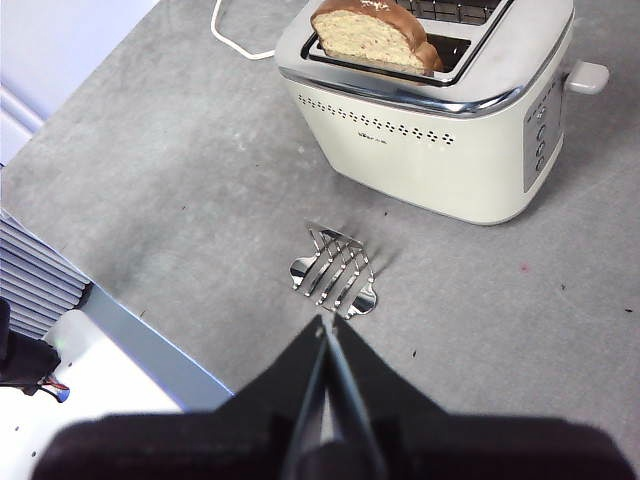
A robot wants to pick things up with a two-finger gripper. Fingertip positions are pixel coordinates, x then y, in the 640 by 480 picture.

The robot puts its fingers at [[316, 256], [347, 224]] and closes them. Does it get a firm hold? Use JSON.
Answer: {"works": true}

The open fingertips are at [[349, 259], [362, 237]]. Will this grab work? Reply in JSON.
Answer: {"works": true}

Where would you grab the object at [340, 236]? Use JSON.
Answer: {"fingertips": [[327, 251], [341, 231]]}

